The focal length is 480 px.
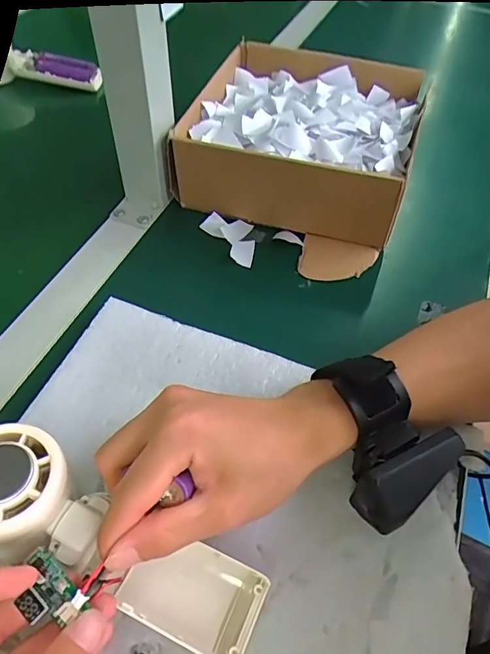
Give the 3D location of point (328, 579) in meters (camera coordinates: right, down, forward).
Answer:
(0.045, 0.136, 0.258)

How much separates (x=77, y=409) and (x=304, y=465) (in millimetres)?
157

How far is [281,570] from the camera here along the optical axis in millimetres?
260

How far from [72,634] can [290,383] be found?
0.189 meters

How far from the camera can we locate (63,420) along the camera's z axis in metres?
0.308

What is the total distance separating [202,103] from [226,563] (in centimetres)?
39.2

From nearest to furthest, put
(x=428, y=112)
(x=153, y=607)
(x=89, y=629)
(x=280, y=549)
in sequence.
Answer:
(x=89, y=629)
(x=153, y=607)
(x=280, y=549)
(x=428, y=112)

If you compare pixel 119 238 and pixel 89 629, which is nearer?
pixel 89 629

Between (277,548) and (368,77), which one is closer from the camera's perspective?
(277,548)

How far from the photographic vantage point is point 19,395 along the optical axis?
0.326m

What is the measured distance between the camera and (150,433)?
23.8cm

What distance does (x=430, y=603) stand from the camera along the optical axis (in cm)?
24.9

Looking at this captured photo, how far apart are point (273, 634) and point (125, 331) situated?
211mm

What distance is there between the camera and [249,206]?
0.431 meters

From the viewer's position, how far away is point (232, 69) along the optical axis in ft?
1.673

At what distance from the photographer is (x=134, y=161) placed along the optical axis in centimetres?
42.6

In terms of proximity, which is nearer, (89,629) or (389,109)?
(89,629)

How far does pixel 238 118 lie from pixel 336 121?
0.300ft

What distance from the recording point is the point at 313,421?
0.836 ft

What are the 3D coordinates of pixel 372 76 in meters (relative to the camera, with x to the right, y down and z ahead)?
(0.133, -0.261, 0.499)

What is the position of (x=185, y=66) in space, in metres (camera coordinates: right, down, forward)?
(-0.097, -0.425, 0.779)

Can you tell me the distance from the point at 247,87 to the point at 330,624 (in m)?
0.468

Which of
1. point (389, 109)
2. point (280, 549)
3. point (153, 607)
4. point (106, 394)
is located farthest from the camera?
point (389, 109)
